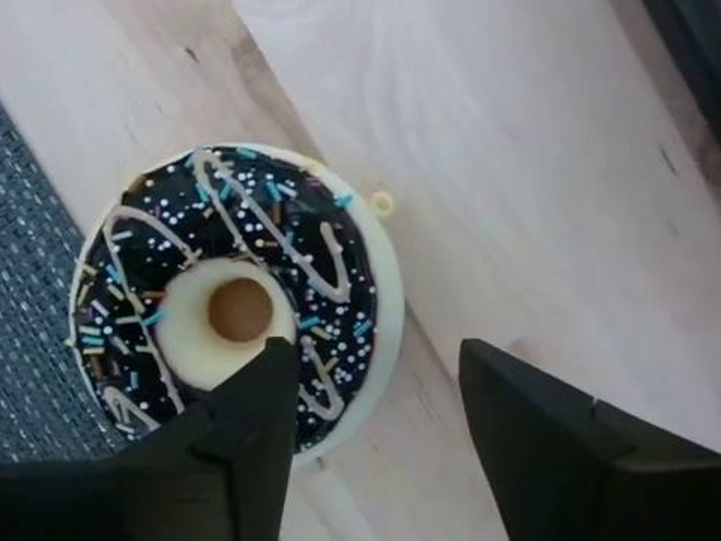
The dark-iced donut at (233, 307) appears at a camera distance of 4.6 inches.
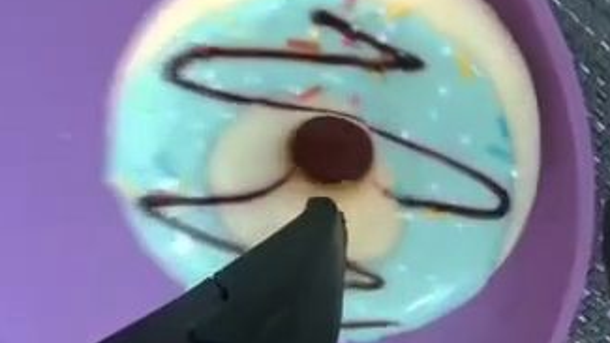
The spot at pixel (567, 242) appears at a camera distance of 4.8 inches.
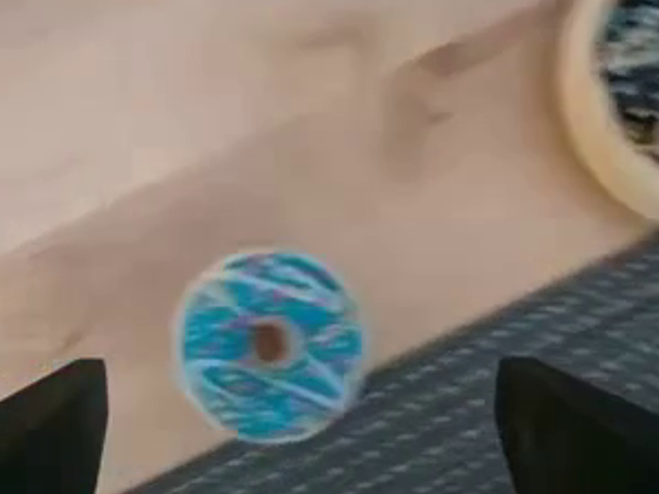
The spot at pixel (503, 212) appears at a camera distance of 7.9 inches.
